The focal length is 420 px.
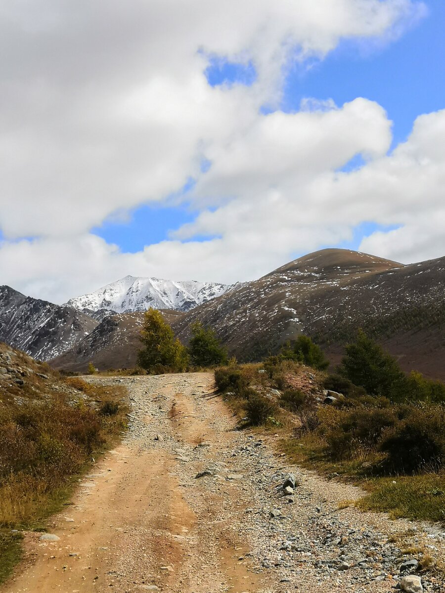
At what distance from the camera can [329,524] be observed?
27.8ft

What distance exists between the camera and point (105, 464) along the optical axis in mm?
14648

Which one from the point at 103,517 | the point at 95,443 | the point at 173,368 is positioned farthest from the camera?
the point at 173,368

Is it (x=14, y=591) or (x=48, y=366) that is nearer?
(x=14, y=591)

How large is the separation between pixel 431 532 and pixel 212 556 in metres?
3.85

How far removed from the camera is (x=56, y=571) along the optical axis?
7.11 metres

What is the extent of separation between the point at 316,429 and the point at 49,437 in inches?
391

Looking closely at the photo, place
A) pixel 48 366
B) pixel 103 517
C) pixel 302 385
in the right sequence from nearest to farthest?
pixel 103 517
pixel 302 385
pixel 48 366

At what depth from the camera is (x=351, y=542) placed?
7422 mm

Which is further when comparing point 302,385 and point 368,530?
point 302,385

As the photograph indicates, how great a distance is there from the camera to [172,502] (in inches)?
428

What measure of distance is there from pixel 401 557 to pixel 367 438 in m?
7.51

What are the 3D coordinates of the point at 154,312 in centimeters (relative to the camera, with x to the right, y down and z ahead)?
(-947, 215, 5828)

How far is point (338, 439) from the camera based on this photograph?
1352cm

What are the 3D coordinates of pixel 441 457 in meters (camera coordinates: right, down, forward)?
(5.39, 3.97, 10.38)

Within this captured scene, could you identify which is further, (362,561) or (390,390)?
(390,390)

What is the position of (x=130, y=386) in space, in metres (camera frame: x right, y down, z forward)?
(-7.93, 7.76, 36.41)

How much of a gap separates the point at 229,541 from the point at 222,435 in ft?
36.1

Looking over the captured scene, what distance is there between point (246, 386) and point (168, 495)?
1731cm

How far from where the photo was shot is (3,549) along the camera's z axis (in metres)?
7.71

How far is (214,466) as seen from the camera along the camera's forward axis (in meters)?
14.4

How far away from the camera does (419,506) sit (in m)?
8.11

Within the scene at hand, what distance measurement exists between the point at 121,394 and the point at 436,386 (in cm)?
4191
